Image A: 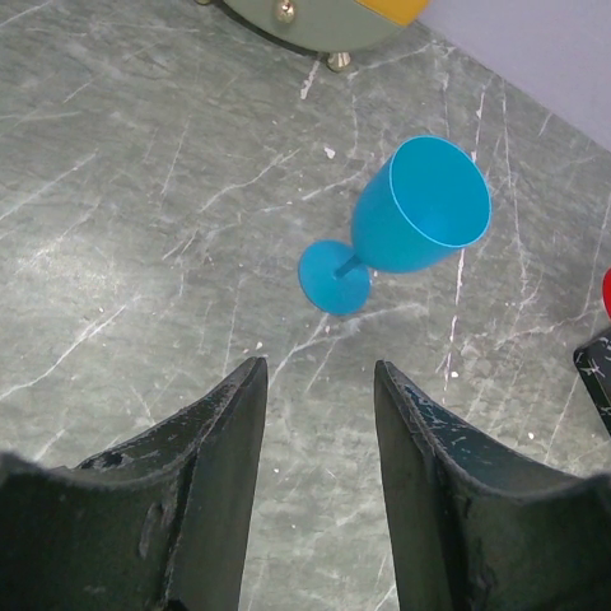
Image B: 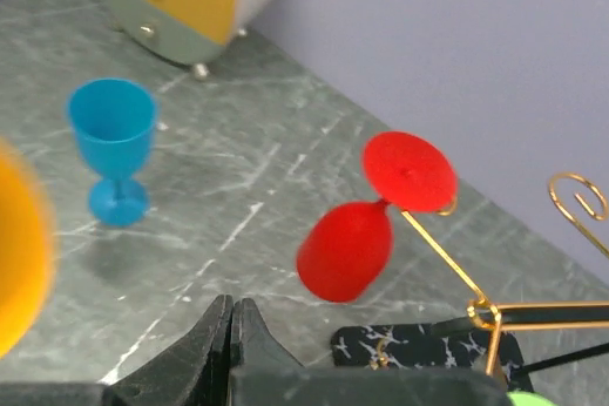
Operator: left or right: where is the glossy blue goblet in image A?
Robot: right
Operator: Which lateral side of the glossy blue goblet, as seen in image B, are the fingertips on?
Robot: right
